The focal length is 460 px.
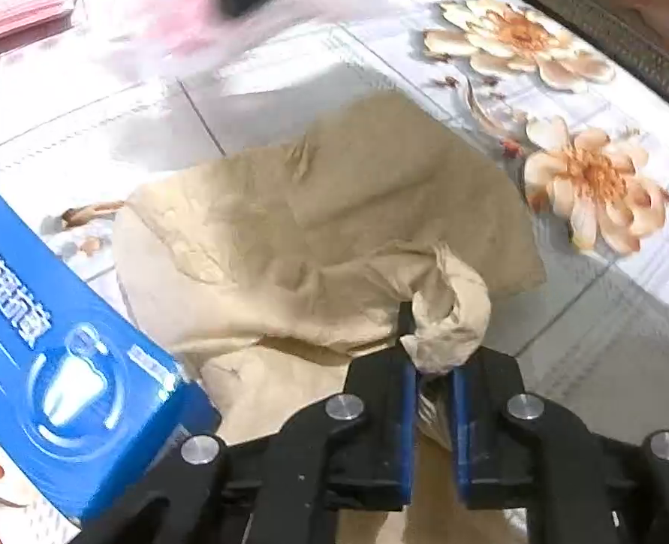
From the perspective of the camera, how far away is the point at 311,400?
121 mm

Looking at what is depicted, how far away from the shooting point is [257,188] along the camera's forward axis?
152 millimetres

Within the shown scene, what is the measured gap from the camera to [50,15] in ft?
0.692

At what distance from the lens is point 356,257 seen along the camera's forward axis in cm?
13.5

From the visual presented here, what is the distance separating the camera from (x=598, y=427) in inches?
4.77

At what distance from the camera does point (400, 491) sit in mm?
69

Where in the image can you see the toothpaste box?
[27,326]

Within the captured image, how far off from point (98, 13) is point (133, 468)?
0.892 feet

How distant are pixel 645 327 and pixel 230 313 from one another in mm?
143

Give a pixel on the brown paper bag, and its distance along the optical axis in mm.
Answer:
[335, 221], 140 mm

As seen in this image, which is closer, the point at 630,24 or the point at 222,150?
the point at 222,150

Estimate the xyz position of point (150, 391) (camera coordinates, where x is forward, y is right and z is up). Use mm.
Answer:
(90, -39, -26)

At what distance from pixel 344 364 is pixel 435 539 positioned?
0.178 feet

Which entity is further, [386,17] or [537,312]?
[386,17]

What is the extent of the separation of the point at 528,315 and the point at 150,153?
0.505 feet

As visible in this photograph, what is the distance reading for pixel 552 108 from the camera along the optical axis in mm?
207

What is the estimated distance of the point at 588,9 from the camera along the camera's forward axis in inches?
23.23

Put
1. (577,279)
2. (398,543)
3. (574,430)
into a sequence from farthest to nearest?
(577,279)
(398,543)
(574,430)

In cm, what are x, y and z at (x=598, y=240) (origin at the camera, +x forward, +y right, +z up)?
(16.2, 10.4, 1.0)
